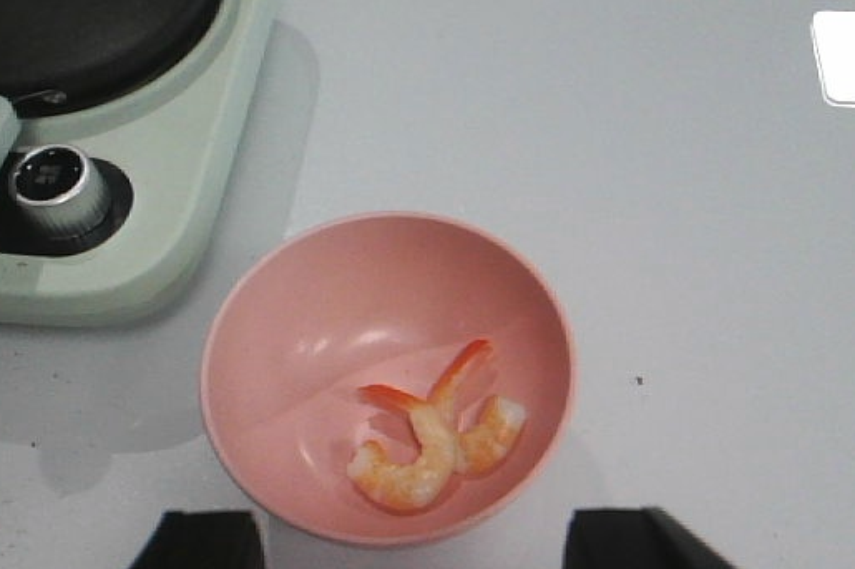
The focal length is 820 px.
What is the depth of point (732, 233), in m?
0.39
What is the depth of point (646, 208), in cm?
39.6
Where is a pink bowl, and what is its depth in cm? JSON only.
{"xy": [369, 299], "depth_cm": 34.4}
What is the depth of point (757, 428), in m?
0.34
